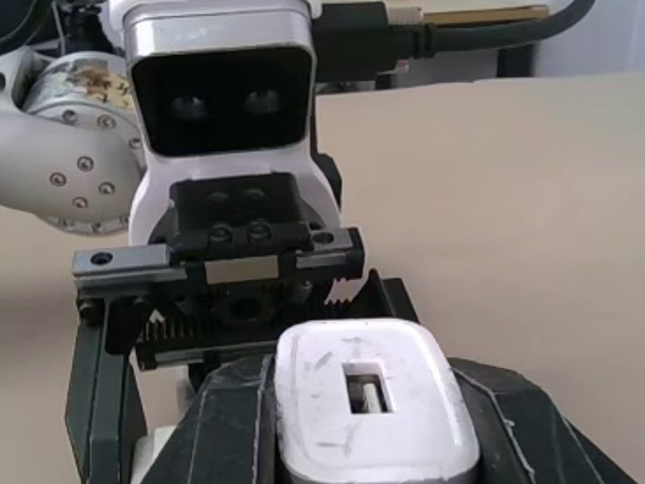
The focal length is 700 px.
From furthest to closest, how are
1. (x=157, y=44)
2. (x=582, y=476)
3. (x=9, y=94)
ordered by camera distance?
(x=9, y=94)
(x=157, y=44)
(x=582, y=476)

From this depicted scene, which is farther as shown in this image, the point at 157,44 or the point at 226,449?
the point at 157,44

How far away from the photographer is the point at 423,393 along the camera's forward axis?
80 mm

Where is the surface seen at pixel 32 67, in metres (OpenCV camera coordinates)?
(-0.102, -0.061, 0.247)

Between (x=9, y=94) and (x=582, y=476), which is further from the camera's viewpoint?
(x=9, y=94)

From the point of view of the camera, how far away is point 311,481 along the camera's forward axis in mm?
68

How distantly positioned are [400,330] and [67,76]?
19.6 centimetres

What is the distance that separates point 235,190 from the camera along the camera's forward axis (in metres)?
0.181

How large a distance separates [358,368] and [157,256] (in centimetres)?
9.3

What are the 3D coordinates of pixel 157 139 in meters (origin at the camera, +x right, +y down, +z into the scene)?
(-0.040, -0.025, 0.172)

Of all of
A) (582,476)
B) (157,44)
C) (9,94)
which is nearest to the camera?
(582,476)

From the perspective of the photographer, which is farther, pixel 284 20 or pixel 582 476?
pixel 284 20

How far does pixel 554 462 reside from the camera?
6.6 cm

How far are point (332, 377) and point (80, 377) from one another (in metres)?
0.092

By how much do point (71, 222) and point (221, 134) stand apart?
109 mm

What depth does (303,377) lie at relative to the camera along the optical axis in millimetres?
83

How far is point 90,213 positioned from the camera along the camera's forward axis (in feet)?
0.828

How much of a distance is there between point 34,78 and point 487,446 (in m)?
0.228

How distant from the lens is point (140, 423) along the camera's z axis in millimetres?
164

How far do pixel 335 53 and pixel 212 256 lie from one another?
0.185 ft

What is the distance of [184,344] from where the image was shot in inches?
6.85

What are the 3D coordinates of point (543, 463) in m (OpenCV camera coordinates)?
(0.021, 0.022, 0.066)

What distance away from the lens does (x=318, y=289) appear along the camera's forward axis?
18.2 centimetres
